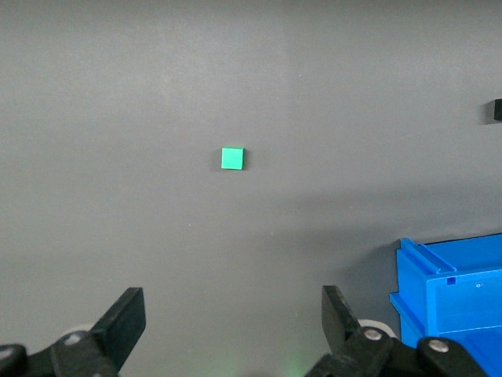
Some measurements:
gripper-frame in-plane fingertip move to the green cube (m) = left 0.03; up 0.09
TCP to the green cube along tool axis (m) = 0.37
